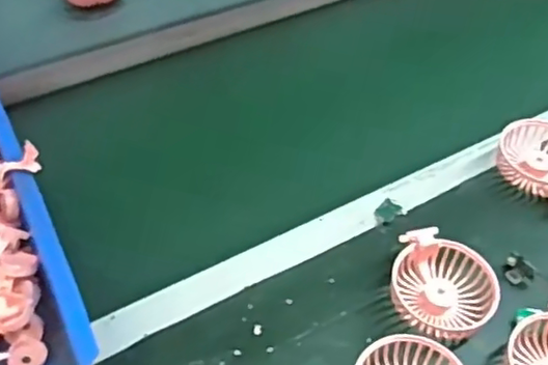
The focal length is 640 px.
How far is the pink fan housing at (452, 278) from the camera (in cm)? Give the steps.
Opposite edges: (434, 227), (435, 339)
True span ≈ 9.9 cm
Span in the image = √((435 - 434)² + (339 - 227)²) = 112 px
Depth = focal length · true span / span in the image = 640 · 9.9 / 112 = 56.6 cm
